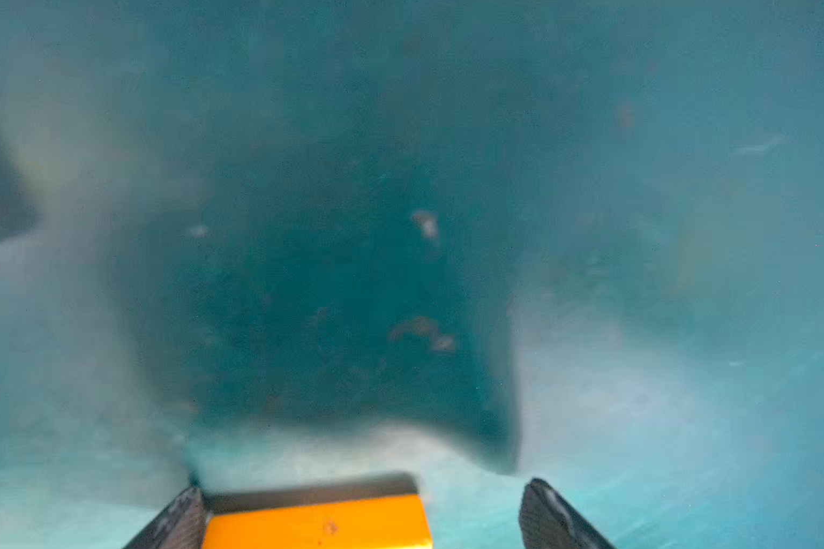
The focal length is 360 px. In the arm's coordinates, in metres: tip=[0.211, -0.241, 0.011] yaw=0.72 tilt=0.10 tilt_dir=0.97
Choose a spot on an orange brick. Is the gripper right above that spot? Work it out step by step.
Orange brick: pixel (311, 533)
Spot straight below the gripper: (357, 497)
Error right in the picture: about -0.012 m
Error up in the picture: about -0.005 m
Picture right, in the arm's axes = (cos(yaw), sin(yaw)) = (cos(0.72), sin(0.72)) = (0.752, 0.659)
Picture up, in the arm's axes = (-sin(yaw), cos(yaw)) = (-0.659, 0.752)
Move = error right * picture right + error up * picture up = -0.012 * (0.752, 0.659) + (-0.005) * (-0.659, 0.752) = (-0.006, -0.012) m
New position = tip + move = (0.211, -0.241) + (-0.006, -0.012) = (0.205, -0.253) m
Length of the move = sqrt((-0.006)^2 + (-0.012)^2) = 0.013 m
Lined up (within 0.02 m)? 0.013 < 0.02, so yes
